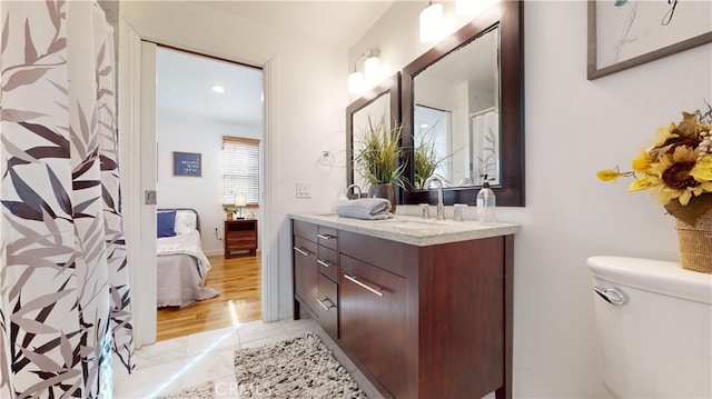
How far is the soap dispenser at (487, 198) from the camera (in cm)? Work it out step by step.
Edge pixels: (486, 174), (486, 222)
Real span ≈ 20.4 cm
Span in the image = 222 − 174 = 48 px
Focal length ≈ 270 px
Distance = focal length × real span / span in the image = 270 × 20.4 / 48 = 114.8 cm
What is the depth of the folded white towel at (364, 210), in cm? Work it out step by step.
Edge pixels: (336, 208), (391, 208)
Real span ≈ 28.3 cm
Span in the image = 391 − 336 = 55 px
Distance = focal length × real span / span in the image = 270 × 28.3 / 55 = 138.9 cm
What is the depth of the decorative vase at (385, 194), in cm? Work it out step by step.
Edge pixels: (391, 182), (391, 212)
Real span ≈ 18.4 cm
Span in the image = 212 − 182 = 30 px
Distance = focal length × real span / span in the image = 270 × 18.4 / 30 = 165.6 cm
